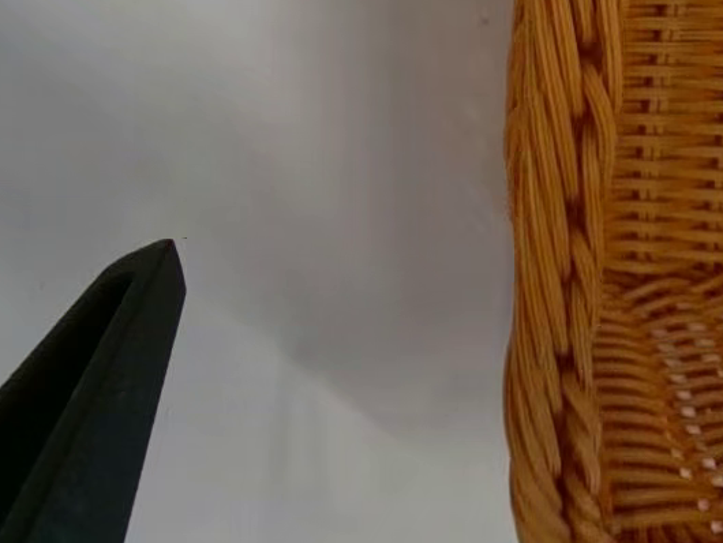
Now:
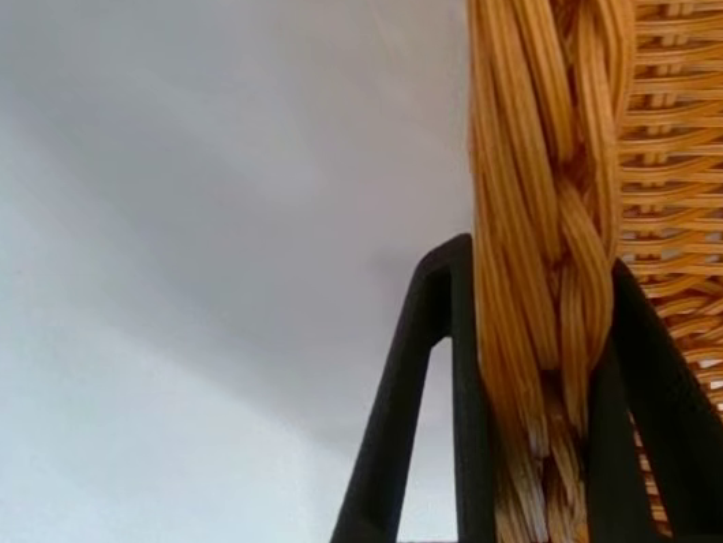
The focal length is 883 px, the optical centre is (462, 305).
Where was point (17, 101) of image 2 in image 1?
[239, 114]
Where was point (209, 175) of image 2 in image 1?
[371, 182]
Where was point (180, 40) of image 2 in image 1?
[364, 73]
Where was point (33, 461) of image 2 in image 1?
[200, 424]
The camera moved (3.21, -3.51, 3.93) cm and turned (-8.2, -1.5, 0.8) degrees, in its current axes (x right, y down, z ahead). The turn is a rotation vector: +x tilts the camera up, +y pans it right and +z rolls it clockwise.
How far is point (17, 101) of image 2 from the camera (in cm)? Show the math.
In image 1: (239, 114)
Lens distortion: small
Without the rotation = (239, 114) rotated by (8.2, 1.5, -0.8) degrees = (251, -19)
Parallax in x = 251 - 17 = 234 px
Pixels from centre = 251 - 462 = -211 px
Depth = (focal length * move right - pixels from centre * move ahead) / parallax = (883 * 3.21 - (-211) * 3.93) / 234 = (2834.43 - (-829.23)) / 234 = 3663.66 / 234 = 15.7 cm
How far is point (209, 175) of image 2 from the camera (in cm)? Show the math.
In image 1: (371, 182)
Lens distortion: small
Without the rotation = (371, 182) rotated by (8.2, 1.5, -0.8) degrees = (389, 51)
Parallax in x = 389 - 209 = 180 px
Pixels from centre = 389 - 462 = -73 px
Depth = (focal length * move right - pixels from centre * move ahead) / parallax = (883 * 3.21 - (-73) * 3.93) / 180 = (2834.43 - (-286.89)) / 180 = 3121.32 / 180 = 17.3 cm
